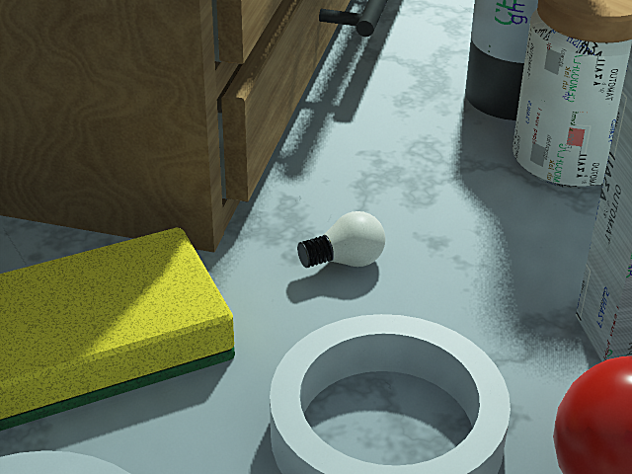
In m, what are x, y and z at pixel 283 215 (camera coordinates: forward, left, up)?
(0.616, 0.017, 0.012)

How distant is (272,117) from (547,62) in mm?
149

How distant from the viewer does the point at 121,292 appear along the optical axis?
1.717 feet

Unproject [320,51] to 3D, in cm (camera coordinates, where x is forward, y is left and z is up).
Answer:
(70.9, -0.3, 11.6)

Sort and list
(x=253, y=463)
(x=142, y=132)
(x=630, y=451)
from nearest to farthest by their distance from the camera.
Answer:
(x=630, y=451)
(x=253, y=463)
(x=142, y=132)

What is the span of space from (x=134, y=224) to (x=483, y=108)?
235mm

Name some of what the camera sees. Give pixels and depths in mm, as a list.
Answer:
- bulb (346,242): 565 mm

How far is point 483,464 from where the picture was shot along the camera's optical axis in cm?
45.3

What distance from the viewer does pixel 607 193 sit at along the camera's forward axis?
50.1 centimetres

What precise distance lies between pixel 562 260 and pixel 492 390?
5.12 inches

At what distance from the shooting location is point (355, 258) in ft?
1.862

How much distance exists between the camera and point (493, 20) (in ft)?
2.166

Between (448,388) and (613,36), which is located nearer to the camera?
(448,388)

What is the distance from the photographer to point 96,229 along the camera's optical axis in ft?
1.975

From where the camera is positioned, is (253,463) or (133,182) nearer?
(253,463)

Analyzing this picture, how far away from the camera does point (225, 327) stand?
51.4 centimetres

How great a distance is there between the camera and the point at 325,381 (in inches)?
20.19

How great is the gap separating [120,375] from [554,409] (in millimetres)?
194
